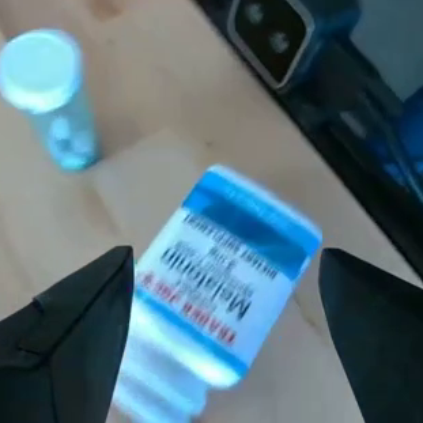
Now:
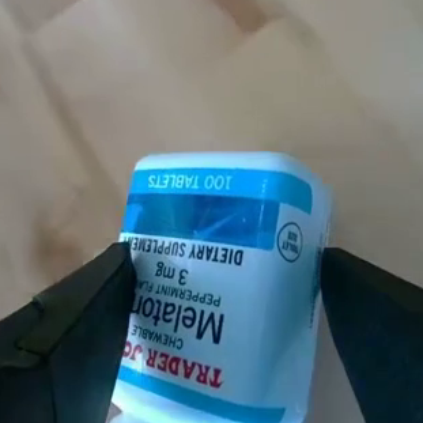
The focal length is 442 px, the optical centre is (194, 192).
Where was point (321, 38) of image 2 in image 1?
out of view
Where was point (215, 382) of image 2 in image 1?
moved
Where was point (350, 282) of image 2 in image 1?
on the gripper
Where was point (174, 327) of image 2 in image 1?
moved
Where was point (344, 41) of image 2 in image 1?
out of view
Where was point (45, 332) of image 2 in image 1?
on the gripper
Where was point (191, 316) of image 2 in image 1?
moved
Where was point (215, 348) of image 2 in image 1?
moved
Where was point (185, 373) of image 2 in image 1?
moved
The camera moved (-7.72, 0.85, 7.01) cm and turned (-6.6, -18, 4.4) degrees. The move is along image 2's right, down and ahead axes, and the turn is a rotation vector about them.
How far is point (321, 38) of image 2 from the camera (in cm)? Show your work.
In image 1: out of view, so can't triangulate
Depth ≈ 13.5 cm
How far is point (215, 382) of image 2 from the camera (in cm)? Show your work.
In image 1: it moved, so can't triangulate
Depth ≈ 8.5 cm
